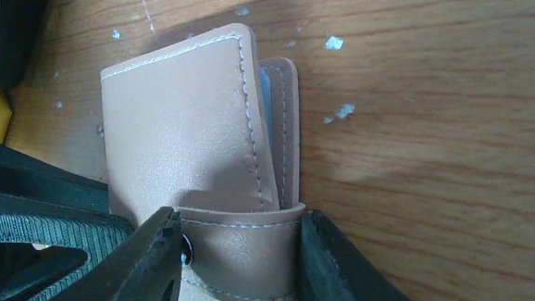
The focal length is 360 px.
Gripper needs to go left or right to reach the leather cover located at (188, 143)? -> left
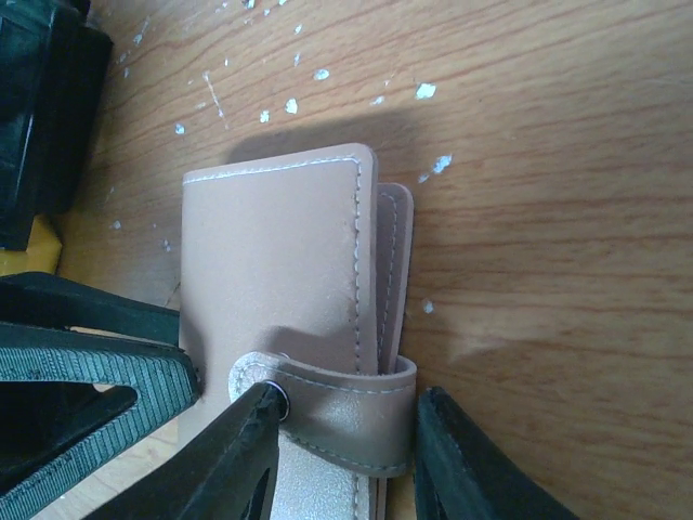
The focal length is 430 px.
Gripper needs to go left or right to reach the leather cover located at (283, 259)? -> left
